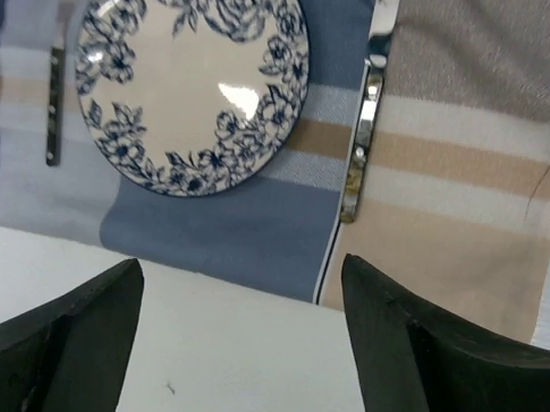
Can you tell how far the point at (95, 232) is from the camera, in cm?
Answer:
approx. 41.9 cm
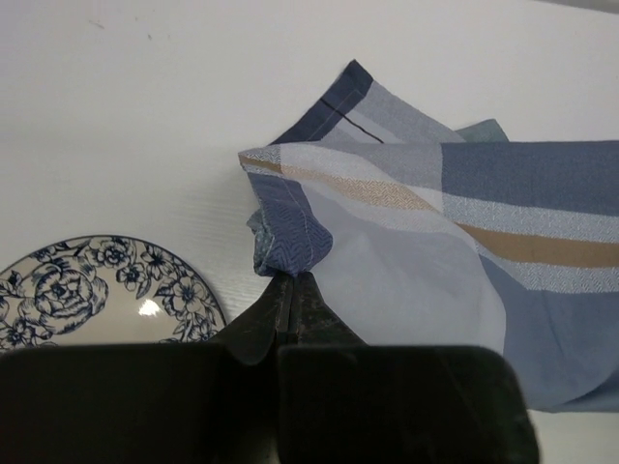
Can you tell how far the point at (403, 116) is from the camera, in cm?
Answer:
approx. 37.4 cm
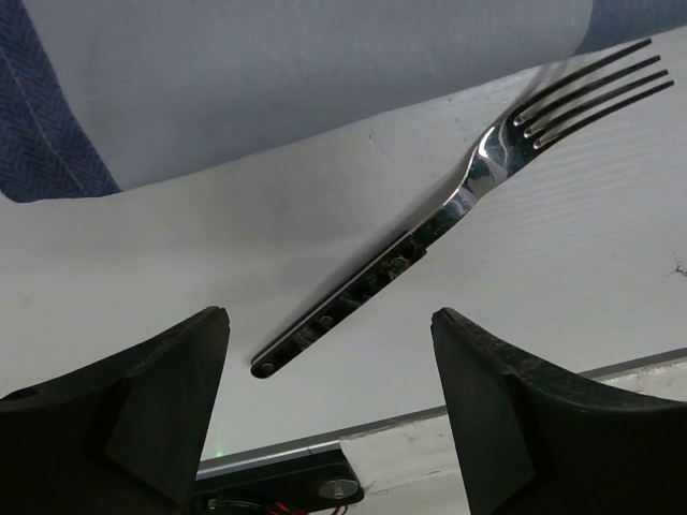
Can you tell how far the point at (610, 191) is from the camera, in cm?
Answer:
approx. 17.9 cm
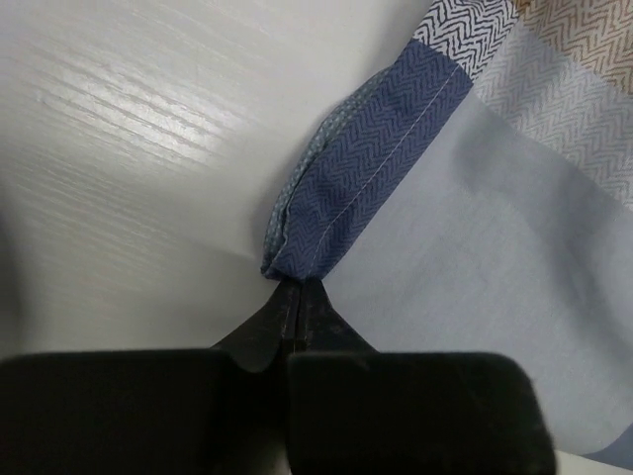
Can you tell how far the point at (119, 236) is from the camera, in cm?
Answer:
approx. 13.0 cm
